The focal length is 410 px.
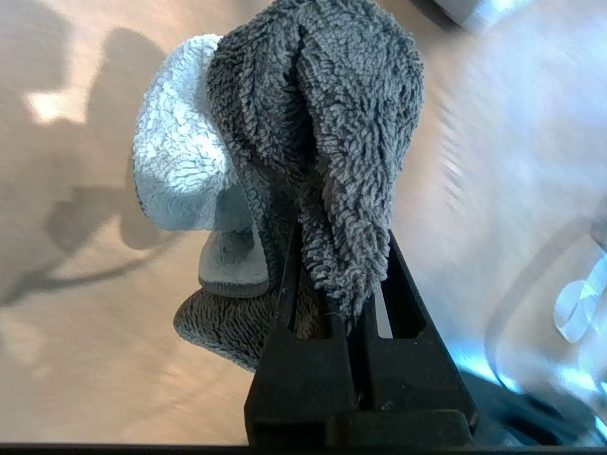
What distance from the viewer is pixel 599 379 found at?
1406mm

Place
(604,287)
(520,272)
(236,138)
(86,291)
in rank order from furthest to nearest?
(604,287)
(520,272)
(86,291)
(236,138)

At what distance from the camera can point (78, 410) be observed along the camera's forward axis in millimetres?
332

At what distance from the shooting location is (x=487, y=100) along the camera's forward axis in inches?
22.48

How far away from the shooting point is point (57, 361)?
312 millimetres

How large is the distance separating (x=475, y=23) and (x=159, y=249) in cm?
44.5

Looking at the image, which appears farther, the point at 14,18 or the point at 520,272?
the point at 520,272

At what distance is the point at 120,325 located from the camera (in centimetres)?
33.8

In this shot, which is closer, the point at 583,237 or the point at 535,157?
the point at 535,157

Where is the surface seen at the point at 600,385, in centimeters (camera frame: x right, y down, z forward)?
(106.9, 56.9, 143.9)

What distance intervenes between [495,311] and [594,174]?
0.403m

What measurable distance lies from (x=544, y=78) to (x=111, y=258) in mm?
679

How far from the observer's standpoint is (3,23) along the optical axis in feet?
0.792

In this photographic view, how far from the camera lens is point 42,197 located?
0.278 m

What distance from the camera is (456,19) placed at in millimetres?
469

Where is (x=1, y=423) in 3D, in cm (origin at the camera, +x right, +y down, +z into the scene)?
(-22.5, 14.6, 29.7)

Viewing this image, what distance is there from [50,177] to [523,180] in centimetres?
68.8

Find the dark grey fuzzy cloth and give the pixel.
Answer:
(328, 126)
